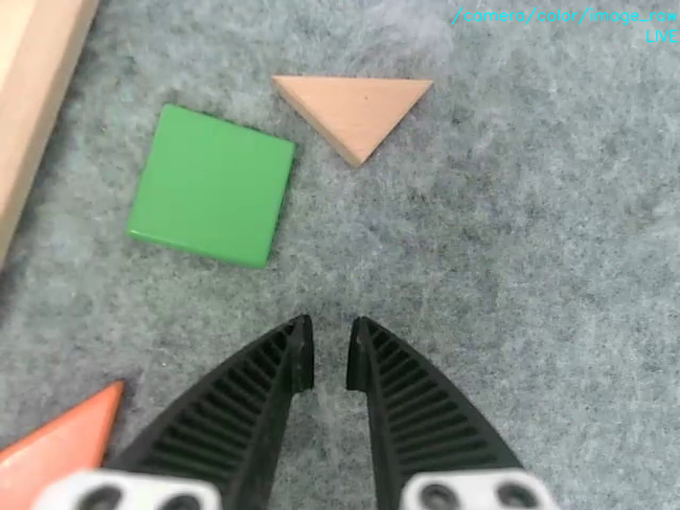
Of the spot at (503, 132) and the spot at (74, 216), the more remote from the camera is the spot at (503, 132).
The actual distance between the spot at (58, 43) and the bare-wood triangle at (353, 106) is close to 8 centimeters.
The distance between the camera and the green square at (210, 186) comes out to 12 centimeters.
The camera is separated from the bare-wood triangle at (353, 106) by 13 centimeters.
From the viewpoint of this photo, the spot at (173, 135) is 12 centimeters away.
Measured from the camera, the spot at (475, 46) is 15 centimeters away.
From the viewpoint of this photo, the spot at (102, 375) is 12 centimeters away.
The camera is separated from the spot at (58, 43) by 12 centimeters.
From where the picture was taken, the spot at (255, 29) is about 13 centimeters away.
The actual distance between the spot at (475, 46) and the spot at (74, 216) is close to 13 centimeters.
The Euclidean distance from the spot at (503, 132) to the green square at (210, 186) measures 9 centimeters.
